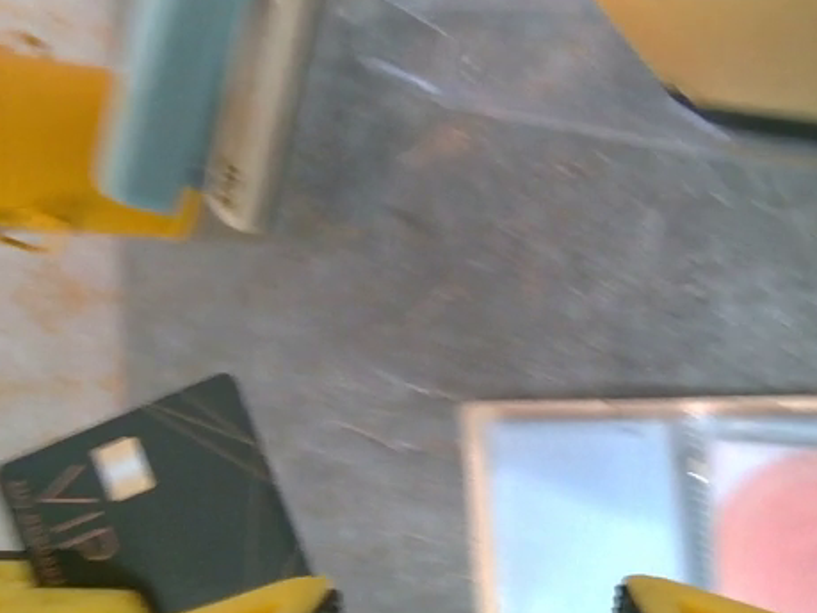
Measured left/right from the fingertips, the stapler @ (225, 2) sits 97 millimeters left.
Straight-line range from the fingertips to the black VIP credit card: 76 millimeters.
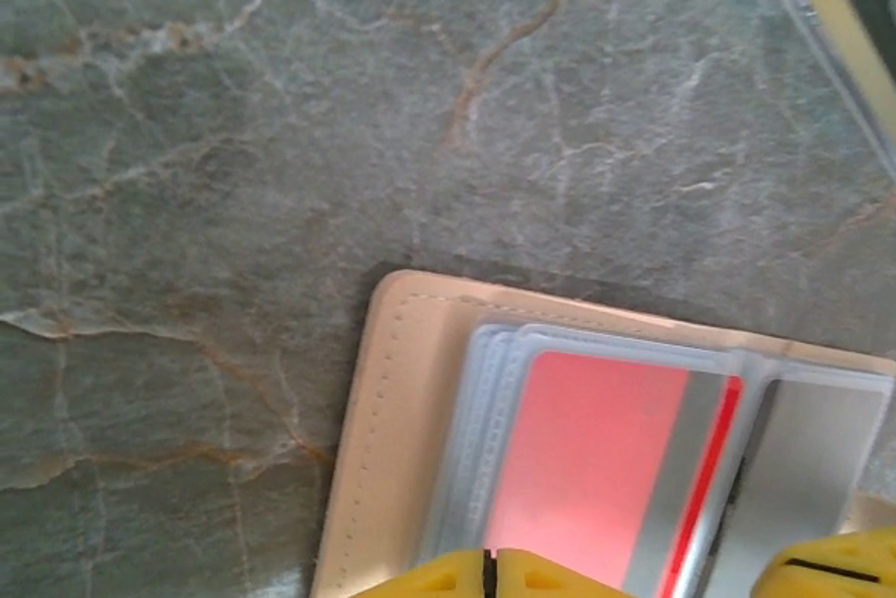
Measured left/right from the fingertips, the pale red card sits 19 millimeters right.
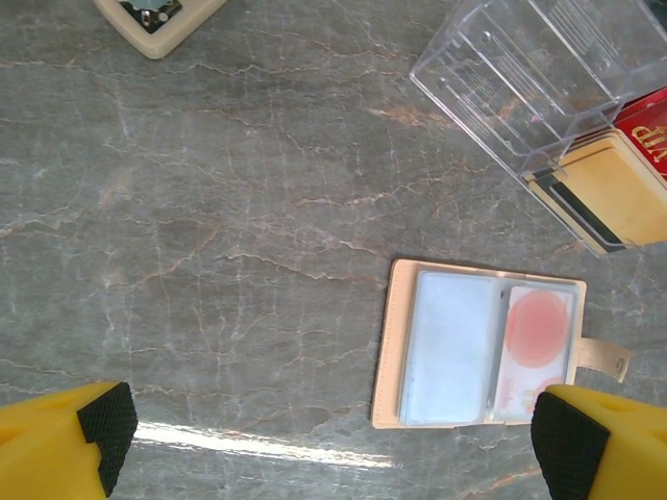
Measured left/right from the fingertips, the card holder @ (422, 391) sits 55 millimeters right.
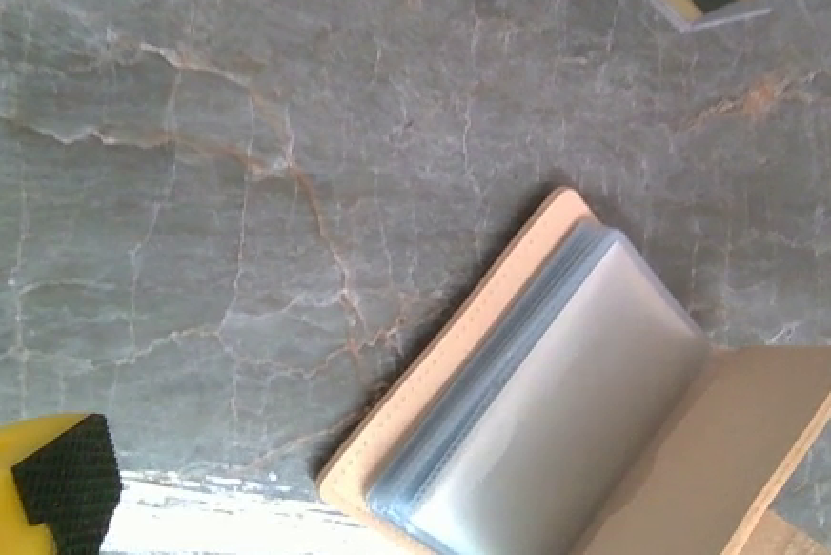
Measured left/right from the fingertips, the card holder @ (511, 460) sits 9 millimeters right.
